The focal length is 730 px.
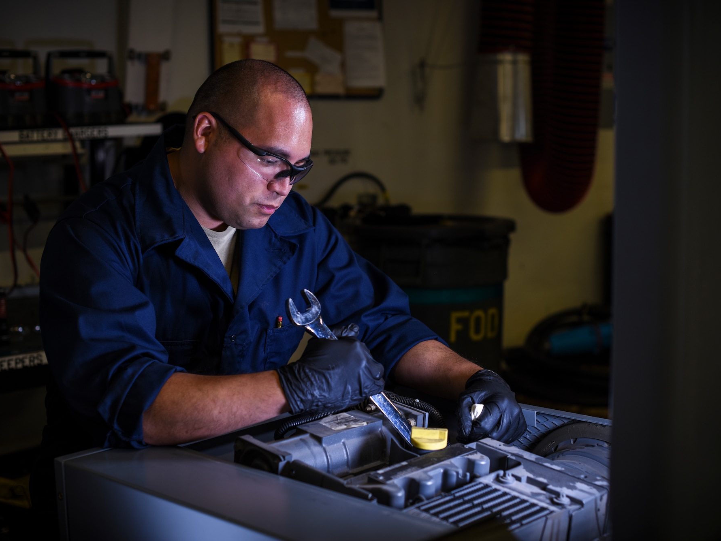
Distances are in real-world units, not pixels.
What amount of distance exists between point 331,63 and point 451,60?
71cm

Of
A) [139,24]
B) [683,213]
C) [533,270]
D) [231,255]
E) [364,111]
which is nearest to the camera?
[683,213]

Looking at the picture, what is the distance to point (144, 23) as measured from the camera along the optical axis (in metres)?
2.68

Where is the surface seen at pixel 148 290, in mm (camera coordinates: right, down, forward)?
(-363, 35, 1257)

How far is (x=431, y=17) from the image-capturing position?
11.5 ft

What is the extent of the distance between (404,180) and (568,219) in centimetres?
124

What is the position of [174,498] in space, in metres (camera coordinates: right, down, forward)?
(-0.20, 0.25, 0.79)

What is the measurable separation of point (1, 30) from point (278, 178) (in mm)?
1680

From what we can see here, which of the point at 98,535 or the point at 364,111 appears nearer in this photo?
the point at 98,535

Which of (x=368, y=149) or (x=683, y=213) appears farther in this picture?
(x=368, y=149)

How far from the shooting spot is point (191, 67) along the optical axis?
2858 millimetres

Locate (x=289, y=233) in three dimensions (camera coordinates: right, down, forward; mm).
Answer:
(-139, -73, 1425)

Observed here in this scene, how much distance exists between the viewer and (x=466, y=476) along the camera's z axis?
88 cm

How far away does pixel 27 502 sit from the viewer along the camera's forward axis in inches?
77.2

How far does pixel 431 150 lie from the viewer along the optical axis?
361cm

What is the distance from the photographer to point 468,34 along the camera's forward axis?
363 cm

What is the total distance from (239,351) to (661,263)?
3.14 feet

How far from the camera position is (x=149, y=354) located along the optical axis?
1069 mm

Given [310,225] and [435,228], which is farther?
[435,228]

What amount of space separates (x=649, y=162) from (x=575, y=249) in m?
4.01

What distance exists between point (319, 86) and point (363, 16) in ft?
1.24

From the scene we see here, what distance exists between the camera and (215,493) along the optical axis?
0.80 metres

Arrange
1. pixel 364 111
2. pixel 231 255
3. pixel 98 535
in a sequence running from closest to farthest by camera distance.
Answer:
pixel 98 535
pixel 231 255
pixel 364 111
